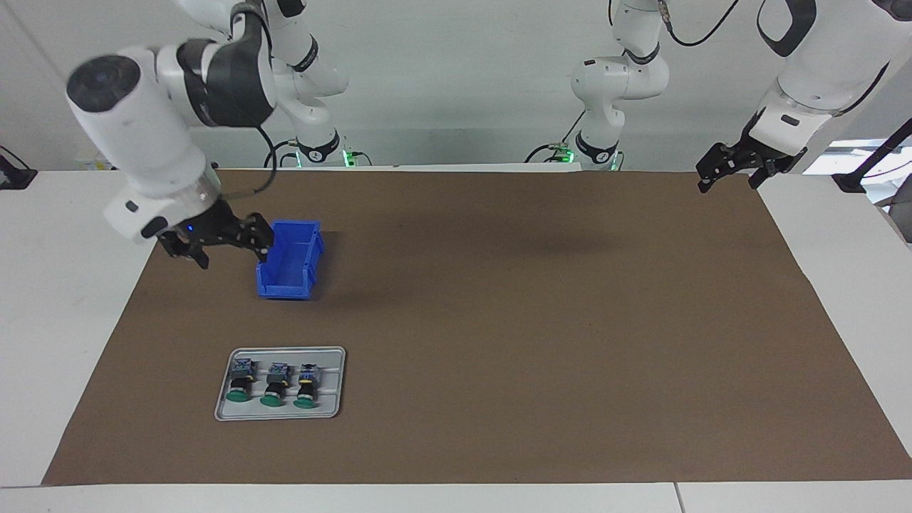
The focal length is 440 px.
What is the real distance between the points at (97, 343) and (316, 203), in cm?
56.0
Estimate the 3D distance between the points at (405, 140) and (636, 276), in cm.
124.4
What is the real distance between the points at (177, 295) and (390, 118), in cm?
113.1
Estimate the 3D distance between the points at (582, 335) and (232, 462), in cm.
73.0
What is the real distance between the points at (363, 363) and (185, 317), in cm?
41.6
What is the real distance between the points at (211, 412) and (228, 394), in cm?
4.5
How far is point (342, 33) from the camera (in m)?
1.536
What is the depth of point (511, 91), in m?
1.758
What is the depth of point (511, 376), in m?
0.902
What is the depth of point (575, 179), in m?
1.237
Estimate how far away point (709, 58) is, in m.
1.671
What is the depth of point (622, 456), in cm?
81.0
